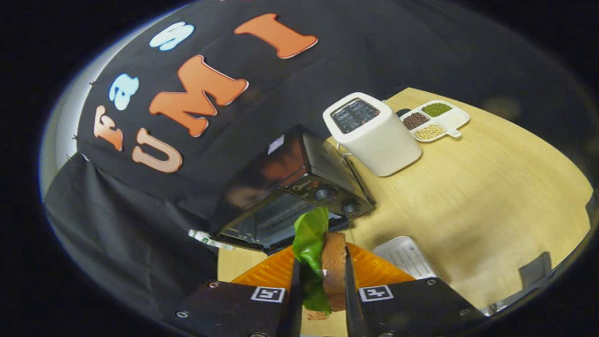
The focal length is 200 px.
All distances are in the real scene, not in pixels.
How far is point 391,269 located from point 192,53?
662 millimetres

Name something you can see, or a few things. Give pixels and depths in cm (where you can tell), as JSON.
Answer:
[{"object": "white ribbed tray", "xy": [407, 255]}, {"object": "white toaster", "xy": [374, 132]}, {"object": "green lettuce leaf", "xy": [310, 237]}, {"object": "wooden table", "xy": [491, 194]}, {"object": "toaster oven", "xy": [289, 198]}, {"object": "orange plate", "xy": [374, 269], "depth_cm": 9.4}]

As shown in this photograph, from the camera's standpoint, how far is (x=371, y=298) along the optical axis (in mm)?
64

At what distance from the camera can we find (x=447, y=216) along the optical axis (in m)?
0.23

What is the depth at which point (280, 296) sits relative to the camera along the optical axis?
0.07 m

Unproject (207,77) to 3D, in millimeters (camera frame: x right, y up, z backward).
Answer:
(-291, 293, -505)

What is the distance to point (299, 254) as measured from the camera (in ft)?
0.37

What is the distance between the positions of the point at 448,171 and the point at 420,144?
93 millimetres

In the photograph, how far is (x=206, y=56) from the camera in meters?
0.45

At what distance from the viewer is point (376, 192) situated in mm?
362

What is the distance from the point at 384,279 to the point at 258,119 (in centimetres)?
63.5

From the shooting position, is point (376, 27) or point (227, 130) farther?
point (227, 130)

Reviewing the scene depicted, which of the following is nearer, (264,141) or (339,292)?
(339,292)

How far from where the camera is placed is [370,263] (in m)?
0.10

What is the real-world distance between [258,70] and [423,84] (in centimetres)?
56.9

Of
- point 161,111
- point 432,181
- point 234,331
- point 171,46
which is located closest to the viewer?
point 234,331

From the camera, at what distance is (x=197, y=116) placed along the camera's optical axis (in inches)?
23.50

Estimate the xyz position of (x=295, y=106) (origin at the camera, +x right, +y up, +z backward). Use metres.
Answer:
(-0.013, 0.202, -0.621)
